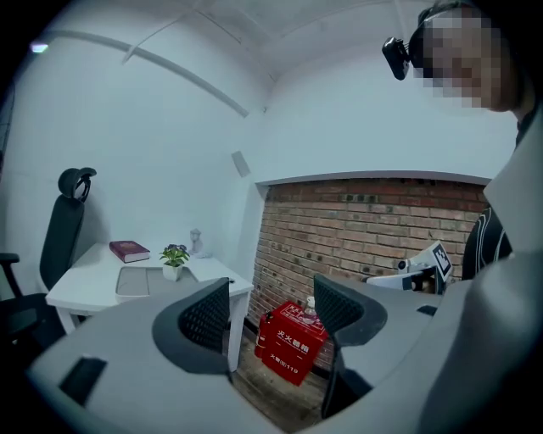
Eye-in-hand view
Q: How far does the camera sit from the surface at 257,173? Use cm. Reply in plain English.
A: It's about 107.6 centimetres away.
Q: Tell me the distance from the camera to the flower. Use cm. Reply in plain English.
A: I'd say 41.3 centimetres.
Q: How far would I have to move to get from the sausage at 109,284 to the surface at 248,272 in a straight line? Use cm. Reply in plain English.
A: This image doesn't seem to have a sausage in it.
